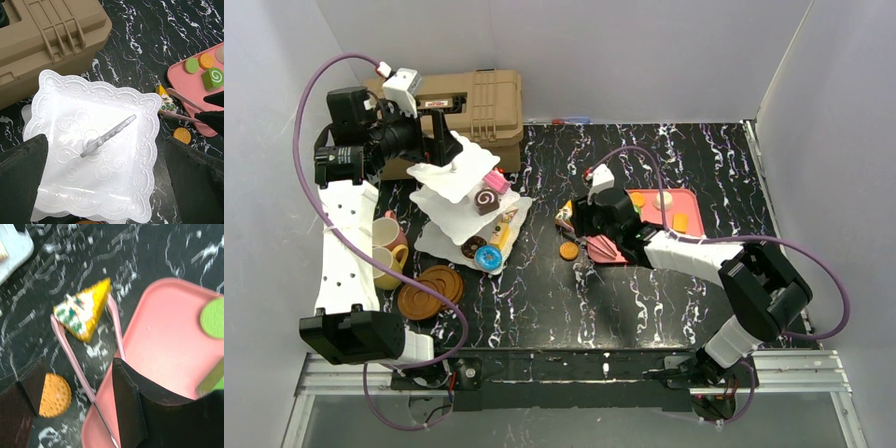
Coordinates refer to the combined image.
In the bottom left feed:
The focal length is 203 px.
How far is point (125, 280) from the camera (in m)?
0.251
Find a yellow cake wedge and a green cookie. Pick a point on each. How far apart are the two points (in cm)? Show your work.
Yellow cake wedge: pixel (83, 315), depth ~ 21.0 cm
Green cookie: pixel (223, 317), depth ~ 21.3 cm
Offset in the image plane ~ 14.8 cm
Depth offset = 21.3 - 21.0 = 0.3 cm
Distance = sqrt(offset in the image plane**2 + depth offset**2) = sqrt(14.8**2 + 0.3**2) = 14.8 cm
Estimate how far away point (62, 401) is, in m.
0.222
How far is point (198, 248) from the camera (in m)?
0.247
